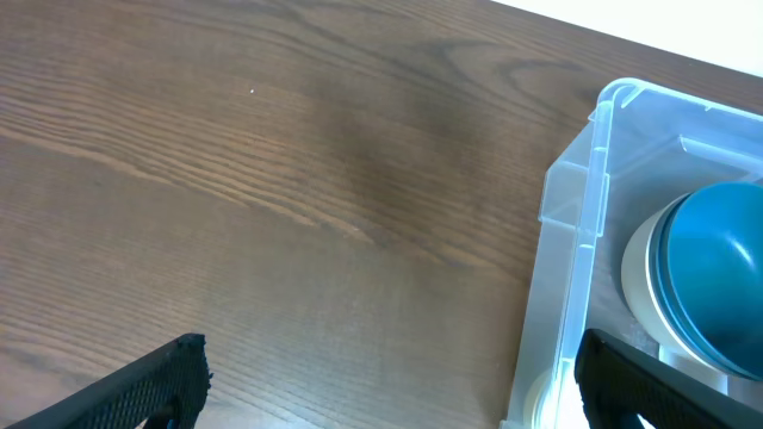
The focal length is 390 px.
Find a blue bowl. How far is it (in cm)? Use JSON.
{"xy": [708, 267], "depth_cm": 37.9}
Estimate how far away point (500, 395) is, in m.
0.369
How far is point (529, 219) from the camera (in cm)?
42.0
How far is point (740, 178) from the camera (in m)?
0.354
